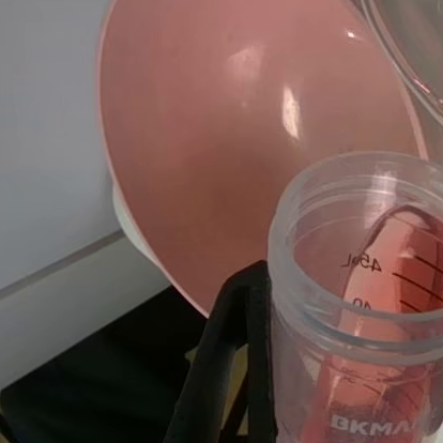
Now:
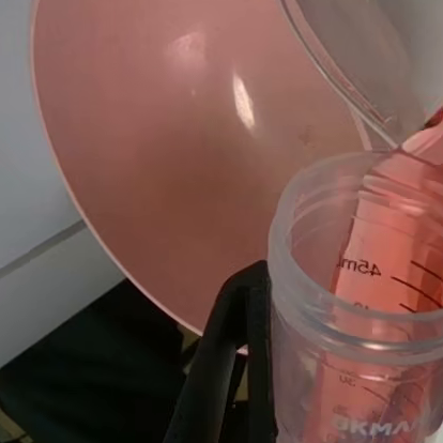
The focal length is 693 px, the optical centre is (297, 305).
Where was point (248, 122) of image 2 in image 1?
[294, 137]
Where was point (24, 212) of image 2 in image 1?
[61, 219]
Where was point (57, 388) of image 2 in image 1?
[62, 410]
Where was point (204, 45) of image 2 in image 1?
[260, 60]
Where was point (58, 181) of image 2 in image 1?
[96, 192]
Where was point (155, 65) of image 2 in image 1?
[210, 79]
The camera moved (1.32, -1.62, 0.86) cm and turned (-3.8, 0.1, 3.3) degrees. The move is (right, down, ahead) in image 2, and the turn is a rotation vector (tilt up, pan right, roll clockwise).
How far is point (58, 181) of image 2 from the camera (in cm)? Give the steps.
In image 1: (96, 192)
Lens distortion: small
With the camera's turn undone = (96, 192) rotated by (3.8, -0.1, -3.3) degrees = (85, 156)
Parallax in x = 85 − 58 = 27 px
Pixels from centre = 85 − 297 = -212 px
Depth = (focal length × move right − pixels from centre × move ahead) / parallax = (693 × 1.32 − (-212) × 0.86) / 27 = (914.76 − (-182.32)) / 27 = 1097.08 / 27 = 40.6 cm
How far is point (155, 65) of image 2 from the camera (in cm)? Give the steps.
In image 1: (210, 79)
Lens distortion: small
With the camera's turn undone = (210, 79) rotated by (3.8, -0.1, -3.3) degrees = (192, 33)
Parallax in x = 192 − 155 = 37 px
Pixels from centre = 192 − 297 = -105 px
Depth = (focal length × move right − pixels from centre × move ahead) / parallax = (693 × 1.32 − (-105) × 0.86) / 37 = (914.76 − (-90.3)) / 37 = 1005.06 / 37 = 27.2 cm
